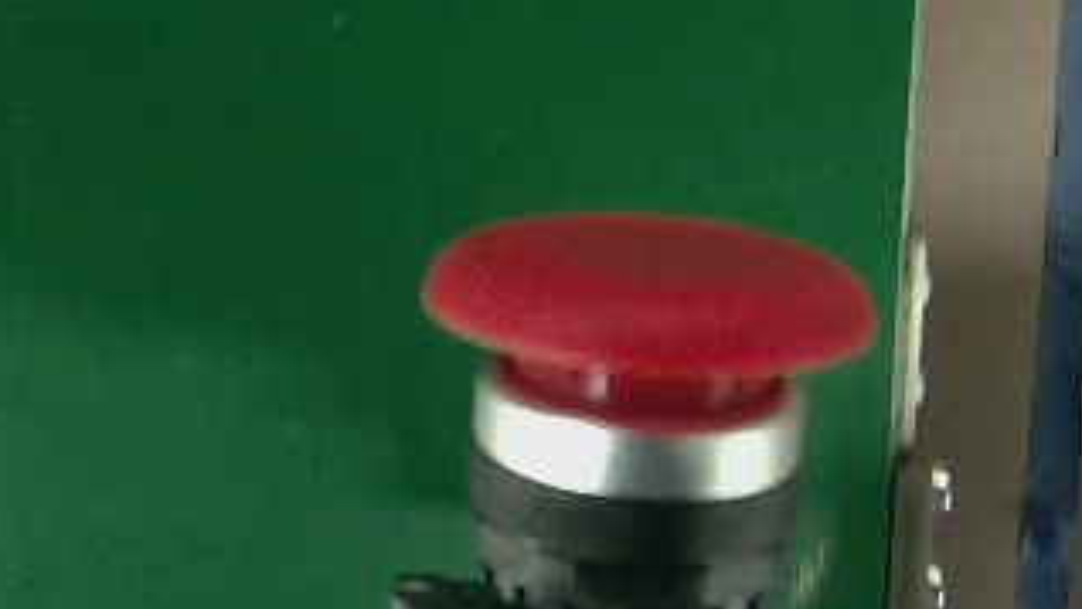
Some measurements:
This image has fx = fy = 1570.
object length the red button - 3.9 centimetres.
